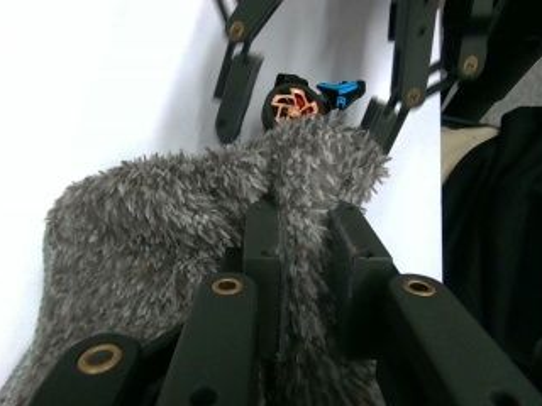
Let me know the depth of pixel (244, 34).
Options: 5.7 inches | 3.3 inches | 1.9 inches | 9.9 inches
5.7 inches
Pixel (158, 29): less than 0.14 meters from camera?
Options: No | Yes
No
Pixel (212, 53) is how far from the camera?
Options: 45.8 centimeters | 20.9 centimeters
20.9 centimeters
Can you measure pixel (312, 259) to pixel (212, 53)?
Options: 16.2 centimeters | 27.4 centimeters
16.2 centimeters
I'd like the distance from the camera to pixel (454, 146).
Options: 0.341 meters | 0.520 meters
0.341 meters
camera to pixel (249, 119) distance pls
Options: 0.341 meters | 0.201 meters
0.201 meters
